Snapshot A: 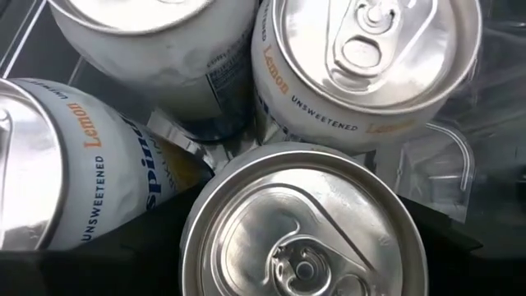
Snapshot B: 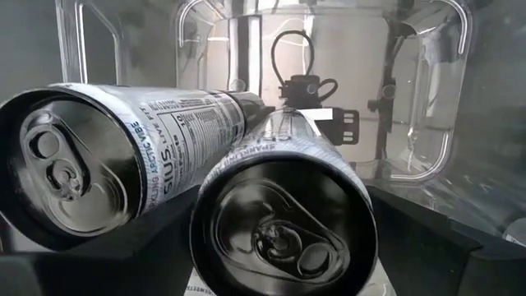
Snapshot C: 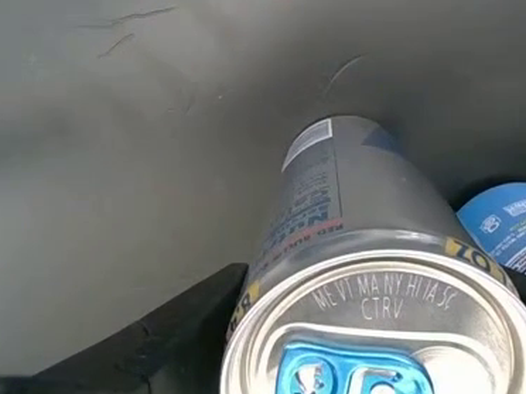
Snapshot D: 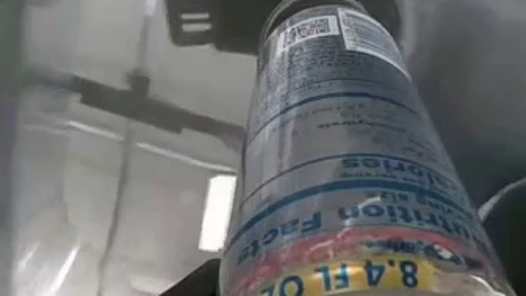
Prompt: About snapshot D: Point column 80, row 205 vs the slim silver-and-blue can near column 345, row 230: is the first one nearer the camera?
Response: No.

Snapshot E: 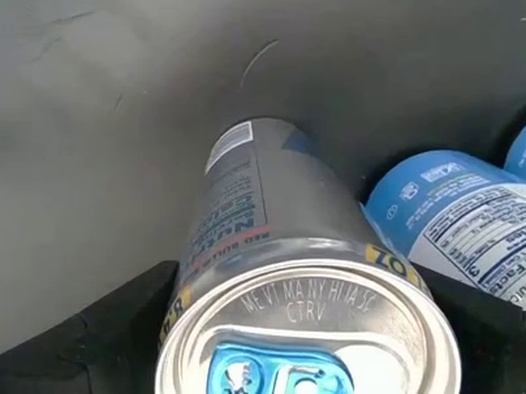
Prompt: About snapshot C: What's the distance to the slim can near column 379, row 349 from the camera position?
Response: 6.7 cm.

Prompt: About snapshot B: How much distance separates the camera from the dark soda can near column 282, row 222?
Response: 7.5 cm.

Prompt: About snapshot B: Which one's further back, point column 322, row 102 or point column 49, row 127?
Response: Point column 322, row 102.

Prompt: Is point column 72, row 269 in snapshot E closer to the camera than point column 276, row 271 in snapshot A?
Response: No.

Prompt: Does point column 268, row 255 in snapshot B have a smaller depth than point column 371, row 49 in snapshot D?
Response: Yes.

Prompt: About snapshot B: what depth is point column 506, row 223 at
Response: 21.9 cm.

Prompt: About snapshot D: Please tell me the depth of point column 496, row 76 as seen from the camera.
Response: 21.1 cm.

